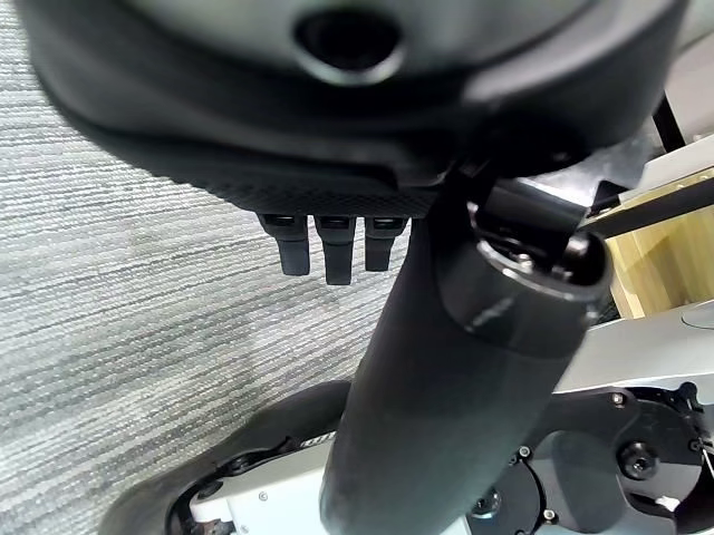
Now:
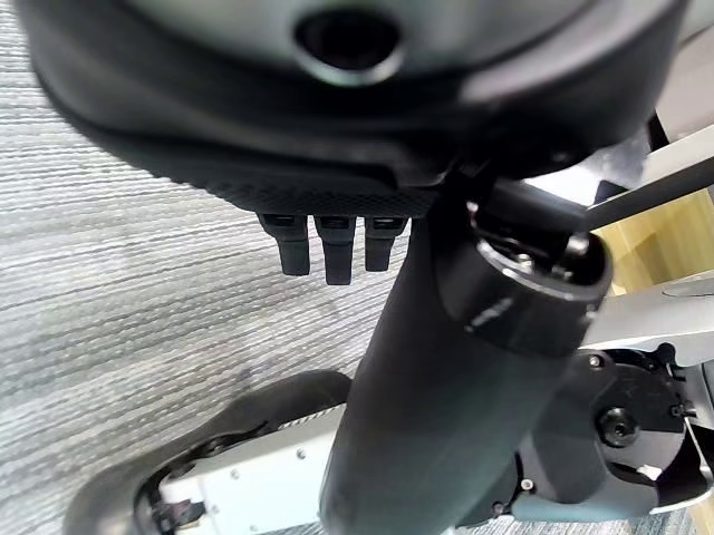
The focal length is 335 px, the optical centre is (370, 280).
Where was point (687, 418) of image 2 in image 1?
[705, 449]
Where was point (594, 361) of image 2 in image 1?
[617, 399]
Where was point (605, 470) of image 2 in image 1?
[625, 503]
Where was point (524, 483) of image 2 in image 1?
[547, 513]
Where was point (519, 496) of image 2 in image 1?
[541, 525]
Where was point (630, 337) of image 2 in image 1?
[653, 375]
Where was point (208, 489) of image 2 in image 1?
[238, 510]
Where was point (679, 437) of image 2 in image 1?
[698, 469]
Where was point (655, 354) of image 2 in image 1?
[676, 392]
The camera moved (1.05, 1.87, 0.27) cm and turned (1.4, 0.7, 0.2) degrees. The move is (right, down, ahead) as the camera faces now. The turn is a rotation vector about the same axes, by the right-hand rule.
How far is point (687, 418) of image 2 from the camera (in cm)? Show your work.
Match in image 1: (705, 449)
Lens distortion: too large to triangulate
Depth by eye ≈ 13.1 cm
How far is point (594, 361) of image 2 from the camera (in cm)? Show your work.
Match in image 1: (617, 399)
Lens distortion: small
Without the rotation = (617, 399) rotated by (-1.4, -0.7, -0.2) degrees = (613, 406)
Disparity in y = 406 - 361 = 45 px
Pixels from centre = 406 - 280 = 126 px
Depth = (focal length · move down - pixels from centre · move ahead) / disparity = (335 · 1.87 - 126 · 0.27) / 45 = (626.45 - 34.02) / 45 = 592.43 / 45 = 13.2 cm
